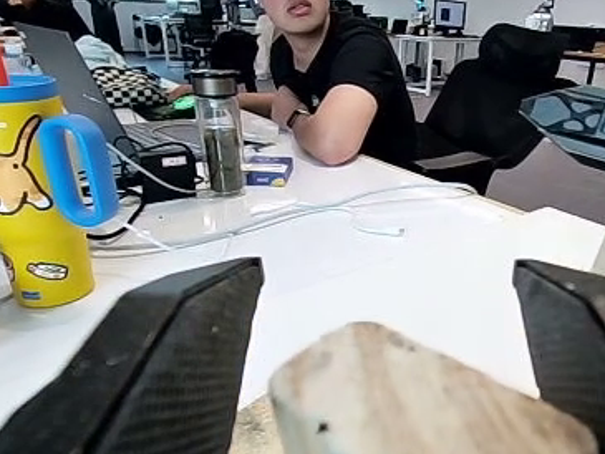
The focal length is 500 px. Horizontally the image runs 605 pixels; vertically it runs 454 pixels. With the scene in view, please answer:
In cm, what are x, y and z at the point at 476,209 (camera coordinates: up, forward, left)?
(2.7, 74.3, -26.8)

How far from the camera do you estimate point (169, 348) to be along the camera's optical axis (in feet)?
0.228

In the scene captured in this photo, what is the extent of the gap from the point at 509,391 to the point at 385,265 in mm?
525

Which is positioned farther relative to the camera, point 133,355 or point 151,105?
point 151,105

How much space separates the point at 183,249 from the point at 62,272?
14.7 centimetres

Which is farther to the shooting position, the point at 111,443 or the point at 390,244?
the point at 390,244

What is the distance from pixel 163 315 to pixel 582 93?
22.0 centimetres

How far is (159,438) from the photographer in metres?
0.067

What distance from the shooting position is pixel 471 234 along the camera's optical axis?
2.163 ft

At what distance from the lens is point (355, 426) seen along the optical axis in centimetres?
6.2

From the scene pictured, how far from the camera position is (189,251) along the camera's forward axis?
637 mm

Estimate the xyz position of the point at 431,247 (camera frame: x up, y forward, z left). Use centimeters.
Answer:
(-2.7, 62.6, -16.6)

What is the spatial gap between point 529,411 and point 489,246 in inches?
23.74

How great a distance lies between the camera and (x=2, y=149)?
46.7 cm

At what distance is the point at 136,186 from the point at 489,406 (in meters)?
0.797

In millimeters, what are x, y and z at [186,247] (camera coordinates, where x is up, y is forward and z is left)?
(-26, 648, 140)

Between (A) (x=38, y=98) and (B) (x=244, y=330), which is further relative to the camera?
(A) (x=38, y=98)

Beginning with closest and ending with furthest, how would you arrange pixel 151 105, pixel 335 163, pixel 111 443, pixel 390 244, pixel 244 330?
pixel 111 443, pixel 244 330, pixel 390 244, pixel 335 163, pixel 151 105

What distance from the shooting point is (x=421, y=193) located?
0.814 metres

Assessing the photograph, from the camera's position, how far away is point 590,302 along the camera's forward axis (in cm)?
6.5

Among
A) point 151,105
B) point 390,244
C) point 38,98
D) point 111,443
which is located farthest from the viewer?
point 151,105

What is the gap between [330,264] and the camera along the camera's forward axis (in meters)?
0.593

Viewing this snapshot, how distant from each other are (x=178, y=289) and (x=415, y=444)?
41 mm
